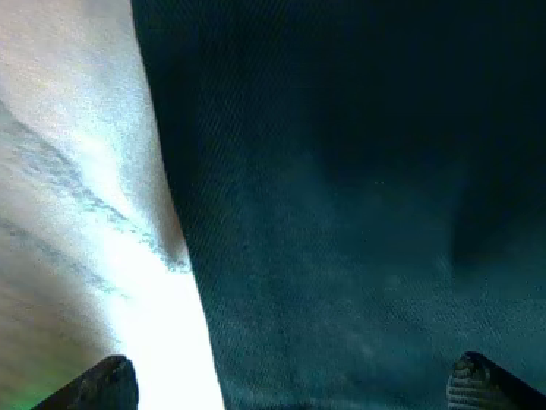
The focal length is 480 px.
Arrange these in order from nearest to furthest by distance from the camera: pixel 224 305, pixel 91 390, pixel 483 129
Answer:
1. pixel 91 390
2. pixel 483 129
3. pixel 224 305

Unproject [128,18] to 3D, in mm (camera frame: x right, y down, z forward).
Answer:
(-27, -35, 92)

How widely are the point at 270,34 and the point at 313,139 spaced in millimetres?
23

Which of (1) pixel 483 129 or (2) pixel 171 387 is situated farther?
(2) pixel 171 387

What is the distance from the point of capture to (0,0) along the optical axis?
0.091 m

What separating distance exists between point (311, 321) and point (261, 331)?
1.3cm

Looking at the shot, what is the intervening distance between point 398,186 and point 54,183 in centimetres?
7.6

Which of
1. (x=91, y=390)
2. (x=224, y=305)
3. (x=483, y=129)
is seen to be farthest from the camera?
(x=224, y=305)

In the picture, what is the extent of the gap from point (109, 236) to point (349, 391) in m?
0.077

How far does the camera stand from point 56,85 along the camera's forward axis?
9.7 centimetres

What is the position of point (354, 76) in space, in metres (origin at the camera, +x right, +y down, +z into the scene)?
(0.017, -0.026, 0.095)

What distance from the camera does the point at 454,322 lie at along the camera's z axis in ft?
0.395

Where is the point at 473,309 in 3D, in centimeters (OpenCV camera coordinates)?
(5.1, 2.7, 11.8)

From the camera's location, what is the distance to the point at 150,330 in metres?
0.123

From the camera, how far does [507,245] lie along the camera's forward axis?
11.1 centimetres

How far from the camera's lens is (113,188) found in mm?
107

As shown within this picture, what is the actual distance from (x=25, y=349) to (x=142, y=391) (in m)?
0.032

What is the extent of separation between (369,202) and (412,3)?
0.137 ft

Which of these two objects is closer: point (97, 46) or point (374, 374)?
point (97, 46)

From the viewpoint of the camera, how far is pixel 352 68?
3.71 inches

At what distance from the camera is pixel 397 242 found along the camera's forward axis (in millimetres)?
111

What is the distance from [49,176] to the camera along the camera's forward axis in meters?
0.106

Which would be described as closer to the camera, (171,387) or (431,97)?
(431,97)
